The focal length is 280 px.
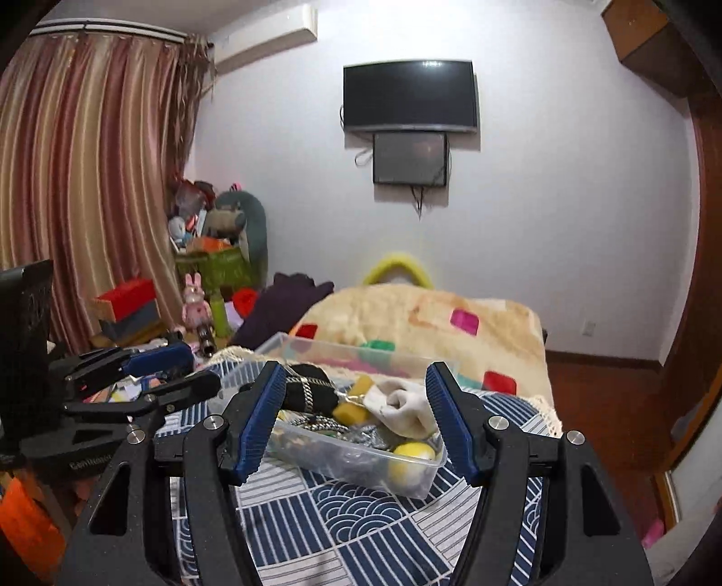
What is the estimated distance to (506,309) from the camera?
800mm

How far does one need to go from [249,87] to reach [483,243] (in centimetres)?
189.9

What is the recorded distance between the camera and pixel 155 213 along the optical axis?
1.443 metres

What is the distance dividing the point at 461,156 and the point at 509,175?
279mm

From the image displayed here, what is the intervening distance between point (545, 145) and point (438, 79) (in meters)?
0.667

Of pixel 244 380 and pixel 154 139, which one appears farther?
pixel 154 139

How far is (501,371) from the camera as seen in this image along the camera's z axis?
0.585m

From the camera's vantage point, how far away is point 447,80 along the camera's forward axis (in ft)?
3.648

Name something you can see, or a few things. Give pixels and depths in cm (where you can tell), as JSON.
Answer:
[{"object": "wall", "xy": [409, 97], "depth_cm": 120.9}, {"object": "clear plastic bin", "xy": [398, 470]}, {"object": "blue patterned bedspread", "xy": [362, 524], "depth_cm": 18.9}, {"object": "white cloth", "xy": [404, 407], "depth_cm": 22.9}]

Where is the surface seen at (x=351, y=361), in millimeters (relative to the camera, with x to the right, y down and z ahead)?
(-12, 93, 372)

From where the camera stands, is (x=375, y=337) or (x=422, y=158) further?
(x=422, y=158)

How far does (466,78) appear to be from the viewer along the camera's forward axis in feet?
3.523

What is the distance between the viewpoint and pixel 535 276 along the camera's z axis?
4.527 ft

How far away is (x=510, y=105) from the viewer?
1.103 metres

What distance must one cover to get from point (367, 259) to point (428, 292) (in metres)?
0.840

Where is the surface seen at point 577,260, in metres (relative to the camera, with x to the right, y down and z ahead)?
(1.246, -0.197, 1.249)

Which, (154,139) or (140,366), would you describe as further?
(154,139)

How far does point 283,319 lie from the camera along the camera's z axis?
2.772ft
